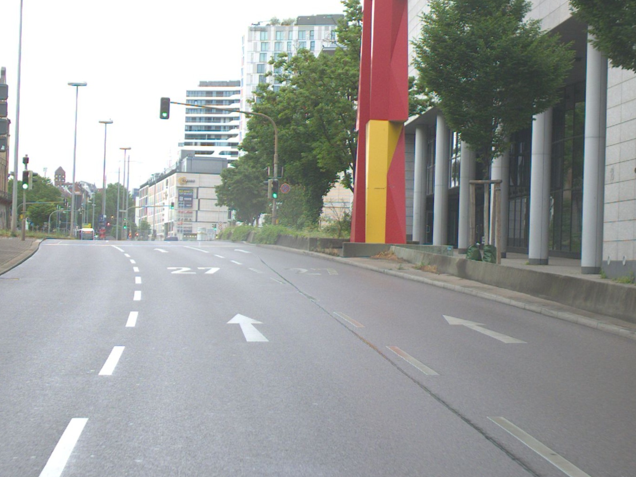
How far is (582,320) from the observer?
22.5m

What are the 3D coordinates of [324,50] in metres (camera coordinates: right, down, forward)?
(0.26, -7.36, 63.65)

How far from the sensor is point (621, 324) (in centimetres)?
2078

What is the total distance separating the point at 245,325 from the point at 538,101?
18733 mm

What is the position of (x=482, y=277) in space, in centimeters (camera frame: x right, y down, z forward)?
(344, 82, 3402)

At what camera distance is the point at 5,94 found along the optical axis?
168 feet

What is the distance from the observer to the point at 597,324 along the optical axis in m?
21.7

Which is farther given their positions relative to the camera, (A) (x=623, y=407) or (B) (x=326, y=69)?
(B) (x=326, y=69)

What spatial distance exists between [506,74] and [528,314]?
44.0 feet

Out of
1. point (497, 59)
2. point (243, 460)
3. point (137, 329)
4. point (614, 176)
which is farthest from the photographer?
point (614, 176)

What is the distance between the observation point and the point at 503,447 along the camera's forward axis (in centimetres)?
1057

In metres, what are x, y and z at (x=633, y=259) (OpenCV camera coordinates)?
(7.95, 0.53, 40.98)

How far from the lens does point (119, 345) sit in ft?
59.0

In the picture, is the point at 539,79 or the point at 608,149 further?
the point at 608,149

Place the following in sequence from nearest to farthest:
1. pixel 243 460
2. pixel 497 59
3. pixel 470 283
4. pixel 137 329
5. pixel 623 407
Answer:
pixel 243 460 → pixel 623 407 → pixel 137 329 → pixel 470 283 → pixel 497 59

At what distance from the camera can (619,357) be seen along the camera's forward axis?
17.2m

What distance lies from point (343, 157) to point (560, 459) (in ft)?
187

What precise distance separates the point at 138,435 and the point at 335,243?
45.2 meters

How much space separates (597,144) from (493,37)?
38.4 ft

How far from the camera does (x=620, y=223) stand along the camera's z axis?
4258 centimetres

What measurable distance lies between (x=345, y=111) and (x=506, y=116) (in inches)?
1069

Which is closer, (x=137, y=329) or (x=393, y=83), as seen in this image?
(x=137, y=329)

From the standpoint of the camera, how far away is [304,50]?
65868 millimetres
